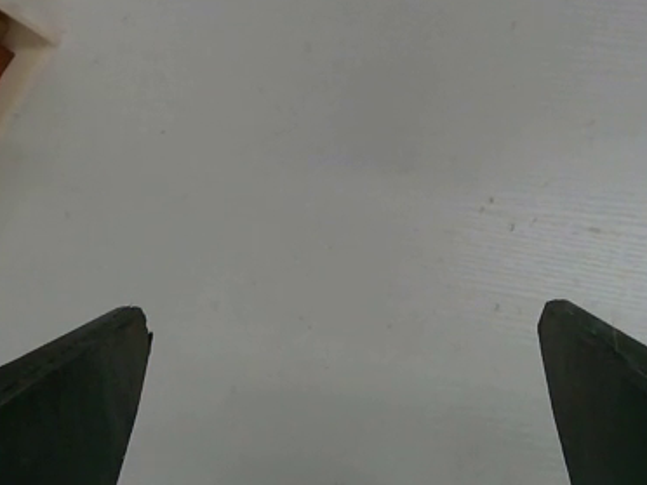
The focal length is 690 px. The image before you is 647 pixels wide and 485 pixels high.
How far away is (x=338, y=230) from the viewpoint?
1.293 ft

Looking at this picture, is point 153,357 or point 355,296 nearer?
point 355,296

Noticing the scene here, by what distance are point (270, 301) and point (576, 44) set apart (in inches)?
8.88

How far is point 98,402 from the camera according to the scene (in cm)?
12.5

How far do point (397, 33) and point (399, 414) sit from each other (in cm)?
21.8

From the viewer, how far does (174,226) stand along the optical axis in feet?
1.383

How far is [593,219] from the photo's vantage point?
0.358 metres

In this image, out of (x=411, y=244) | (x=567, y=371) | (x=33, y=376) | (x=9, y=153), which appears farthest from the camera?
(x=9, y=153)

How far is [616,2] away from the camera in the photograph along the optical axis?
0.370 meters

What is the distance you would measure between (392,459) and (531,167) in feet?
0.575

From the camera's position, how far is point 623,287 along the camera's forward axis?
13.74 inches

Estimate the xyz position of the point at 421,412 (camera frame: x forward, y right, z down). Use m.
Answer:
(0.367, 0.053, 0.091)

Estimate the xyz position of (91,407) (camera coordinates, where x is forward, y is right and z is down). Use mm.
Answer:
(121, -40, 28)

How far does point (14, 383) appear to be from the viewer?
0.336 ft

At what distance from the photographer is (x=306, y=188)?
0.402 meters

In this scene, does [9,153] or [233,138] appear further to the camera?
[9,153]

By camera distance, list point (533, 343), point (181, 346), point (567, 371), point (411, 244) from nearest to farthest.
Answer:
point (567, 371), point (533, 343), point (411, 244), point (181, 346)

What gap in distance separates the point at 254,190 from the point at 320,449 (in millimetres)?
153

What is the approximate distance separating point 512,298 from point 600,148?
9.4cm

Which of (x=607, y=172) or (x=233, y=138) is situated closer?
(x=607, y=172)

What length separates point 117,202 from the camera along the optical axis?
43.4 cm

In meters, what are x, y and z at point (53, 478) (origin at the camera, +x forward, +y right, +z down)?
(0.108, -0.041, 0.036)
